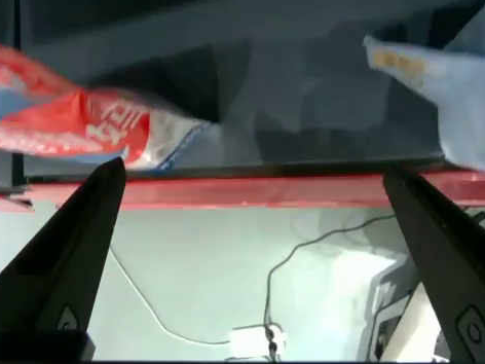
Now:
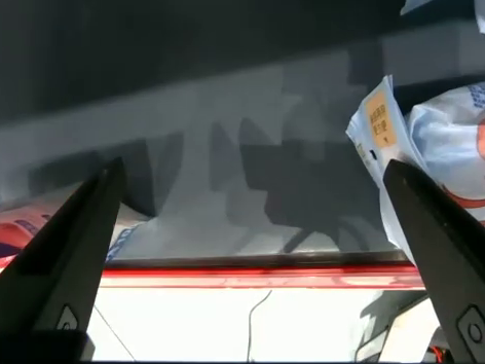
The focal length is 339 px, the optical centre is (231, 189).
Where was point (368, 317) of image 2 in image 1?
[388, 284]
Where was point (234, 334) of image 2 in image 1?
[253, 291]
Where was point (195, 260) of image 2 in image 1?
[258, 168]
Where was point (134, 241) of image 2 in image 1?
[196, 148]
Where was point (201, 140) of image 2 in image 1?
[272, 46]
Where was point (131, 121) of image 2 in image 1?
[197, 29]
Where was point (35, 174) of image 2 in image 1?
[95, 84]
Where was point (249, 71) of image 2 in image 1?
out of view
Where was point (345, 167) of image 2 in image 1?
hidden
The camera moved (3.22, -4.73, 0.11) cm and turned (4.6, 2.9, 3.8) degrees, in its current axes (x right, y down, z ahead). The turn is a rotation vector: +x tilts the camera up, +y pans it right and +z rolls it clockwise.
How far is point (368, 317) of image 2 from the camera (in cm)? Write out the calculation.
In image 1: (388, 284)
Lens distortion: small
With the camera's turn undone = (388, 284) rotated by (-4.6, -2.9, -3.8) degrees = (378, 301)
Shift in y = 301 - 317 = -16 px
Pixels from centre = 301 - 189 = 112 px
Depth = (focal length · move down - pixels from centre · move ahead) / shift = (339 · (-4.73) - 112 · 0.11) / (-16) = (-1603.47 - 12.32) / (-16) = -1615.79 / (-16) = 101.0 cm
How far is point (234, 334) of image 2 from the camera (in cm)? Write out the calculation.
In image 1: (253, 291)
Lens distortion: small
With the camera's turn undone = (253, 291) rotated by (-4.6, -2.9, -3.8) degrees = (244, 320)
Shift in y = 320 - 334 = -14 px
Pixels from centre = 320 - 189 = 131 px
Depth = (focal length · move down - pixels from centre · move ahead) / shift = (339 · (-4.73) - 131 · 0.11) / (-14) = (-1603.47 - 14.41) / (-14) = -1617.88 / (-14) = 115.6 cm
